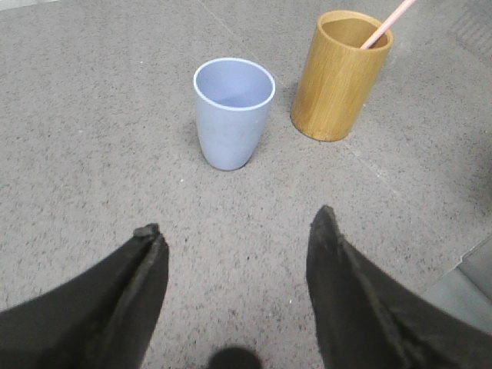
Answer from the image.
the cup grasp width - 6.9 centimetres.
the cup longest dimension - 12.0 centimetres.
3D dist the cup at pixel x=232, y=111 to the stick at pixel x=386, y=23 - 20.2 centimetres.
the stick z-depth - 40.3 centimetres.
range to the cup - 33.6 centimetres.
